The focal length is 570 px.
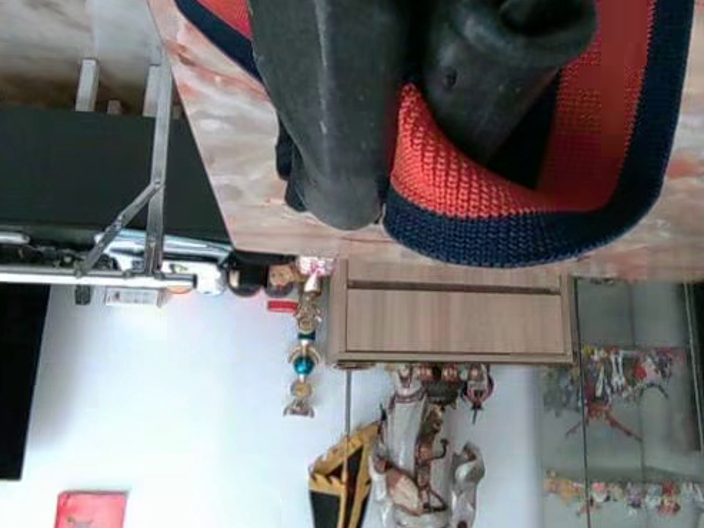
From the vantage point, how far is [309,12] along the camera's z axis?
0.07m

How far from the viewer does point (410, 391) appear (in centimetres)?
157.2

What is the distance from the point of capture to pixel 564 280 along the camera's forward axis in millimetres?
1375

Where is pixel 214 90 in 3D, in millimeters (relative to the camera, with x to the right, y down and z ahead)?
(-92, -117, 384)

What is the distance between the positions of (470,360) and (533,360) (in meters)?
0.15

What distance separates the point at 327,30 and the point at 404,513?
64.85 inches

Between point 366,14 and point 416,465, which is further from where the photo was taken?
point 416,465

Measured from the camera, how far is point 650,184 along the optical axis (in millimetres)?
83

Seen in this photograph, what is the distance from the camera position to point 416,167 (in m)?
0.07

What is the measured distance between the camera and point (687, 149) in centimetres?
45.2

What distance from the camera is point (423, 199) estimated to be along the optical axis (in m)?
0.07

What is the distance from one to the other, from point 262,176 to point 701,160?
15.38 inches

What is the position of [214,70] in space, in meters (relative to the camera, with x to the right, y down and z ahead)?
(-0.086, -0.122, 0.360)

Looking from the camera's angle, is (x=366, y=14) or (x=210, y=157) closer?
(x=366, y=14)

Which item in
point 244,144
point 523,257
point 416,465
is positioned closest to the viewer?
point 523,257

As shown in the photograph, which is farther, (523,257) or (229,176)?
(229,176)

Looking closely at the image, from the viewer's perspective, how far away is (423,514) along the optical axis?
1.54m

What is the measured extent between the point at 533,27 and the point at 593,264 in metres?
0.87

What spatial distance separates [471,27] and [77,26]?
1744 mm

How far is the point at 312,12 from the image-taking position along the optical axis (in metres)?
0.07

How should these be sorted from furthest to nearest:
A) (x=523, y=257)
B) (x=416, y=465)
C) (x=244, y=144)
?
(x=416, y=465) → (x=244, y=144) → (x=523, y=257)

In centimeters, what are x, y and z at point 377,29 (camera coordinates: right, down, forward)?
(0.3, -3.1, 7.3)

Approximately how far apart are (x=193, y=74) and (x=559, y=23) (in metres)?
0.34
